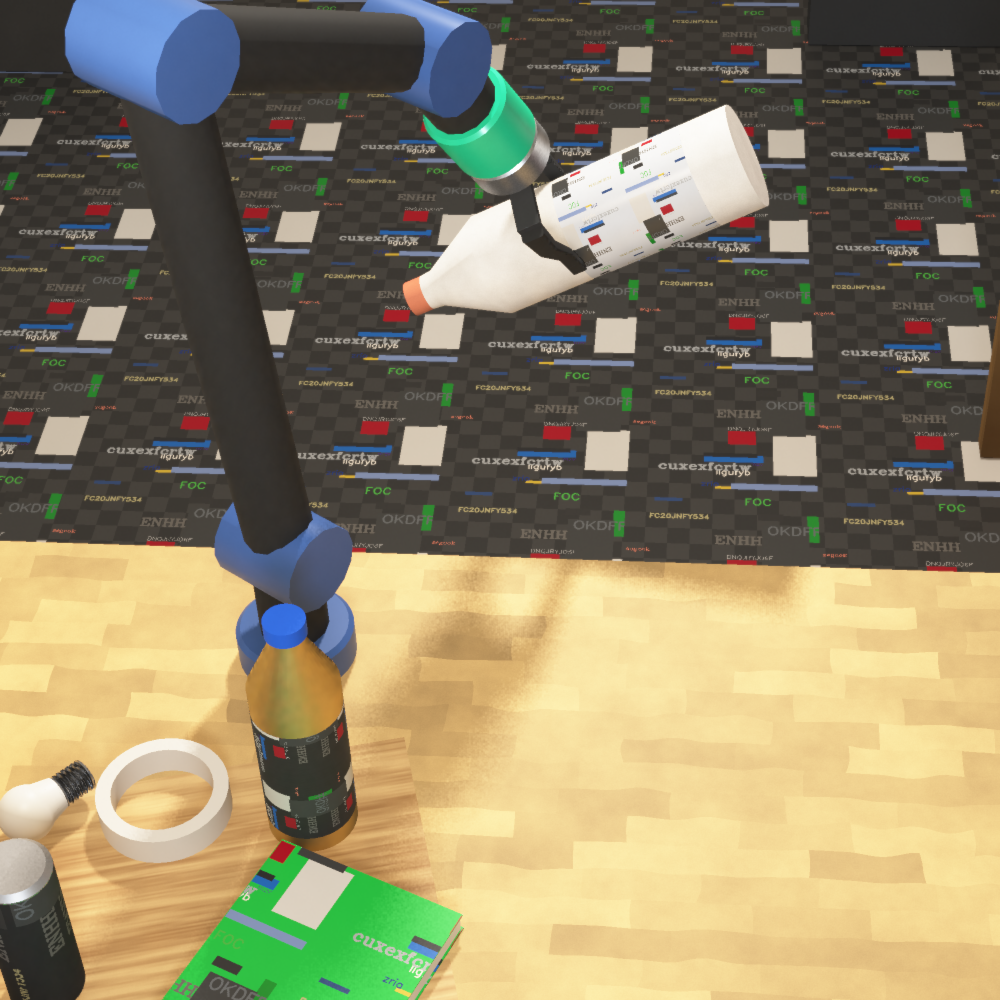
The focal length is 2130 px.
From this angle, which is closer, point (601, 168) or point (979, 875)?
point (979, 875)

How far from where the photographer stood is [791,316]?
10.043 ft

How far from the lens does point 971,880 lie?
151.2 centimetres

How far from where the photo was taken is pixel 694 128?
67.10 inches

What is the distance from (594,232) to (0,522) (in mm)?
1326

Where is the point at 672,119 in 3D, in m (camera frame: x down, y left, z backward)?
(-0.616, -0.279, -3.451)

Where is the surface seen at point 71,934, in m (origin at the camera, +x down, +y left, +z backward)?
(0.292, 0.288, -1.434)

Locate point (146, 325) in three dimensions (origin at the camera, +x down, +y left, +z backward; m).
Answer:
(-0.254, 0.514, -3.101)

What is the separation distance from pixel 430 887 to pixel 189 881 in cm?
17.5

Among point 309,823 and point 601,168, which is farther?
point 601,168

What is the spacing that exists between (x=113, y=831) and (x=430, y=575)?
0.357 metres

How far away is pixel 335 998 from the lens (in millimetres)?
1440

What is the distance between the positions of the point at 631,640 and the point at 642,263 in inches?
60.88

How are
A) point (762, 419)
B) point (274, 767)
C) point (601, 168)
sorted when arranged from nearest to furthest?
1. point (274, 767)
2. point (601, 168)
3. point (762, 419)

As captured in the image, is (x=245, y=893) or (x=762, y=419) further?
(x=762, y=419)

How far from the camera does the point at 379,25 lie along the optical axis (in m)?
1.454

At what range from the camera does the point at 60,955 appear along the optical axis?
142.3 centimetres

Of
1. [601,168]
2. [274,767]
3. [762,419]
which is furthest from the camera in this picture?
[762,419]

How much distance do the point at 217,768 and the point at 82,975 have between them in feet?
0.624

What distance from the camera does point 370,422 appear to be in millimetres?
2923

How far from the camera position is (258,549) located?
5.200 feet

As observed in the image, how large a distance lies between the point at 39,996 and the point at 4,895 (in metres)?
0.107

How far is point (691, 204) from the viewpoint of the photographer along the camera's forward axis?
5.586 ft
